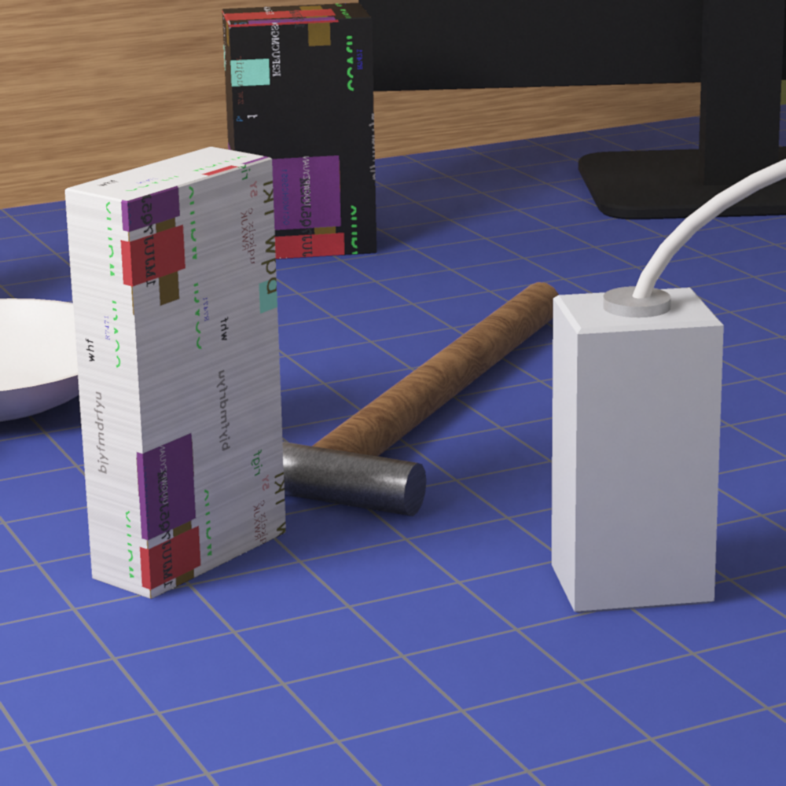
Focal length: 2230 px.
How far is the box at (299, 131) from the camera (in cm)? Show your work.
Real size ~ 9.8 cm
Edges: (228, 134), (373, 128)
Apparent size = sqrt((373 - 228)**2 + (134 - 128)**2) = 145 px
Distance = focal length * real size / apparent size = 2230 * 9.8 / 145 = 150.7 cm
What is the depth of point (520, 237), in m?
1.57
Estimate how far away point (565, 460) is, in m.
0.99
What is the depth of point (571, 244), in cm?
155.4
